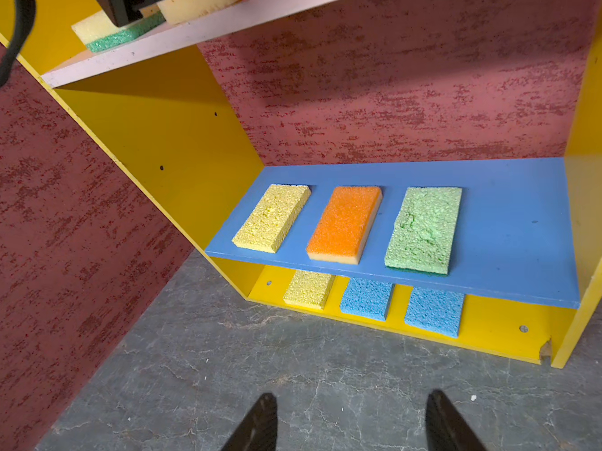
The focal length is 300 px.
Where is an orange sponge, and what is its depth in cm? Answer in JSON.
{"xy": [339, 239], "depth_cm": 38.1}
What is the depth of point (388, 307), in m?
0.467
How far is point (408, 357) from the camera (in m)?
0.429
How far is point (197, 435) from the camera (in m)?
0.445
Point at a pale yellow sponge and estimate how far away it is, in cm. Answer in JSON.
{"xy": [261, 235], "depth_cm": 43.8}
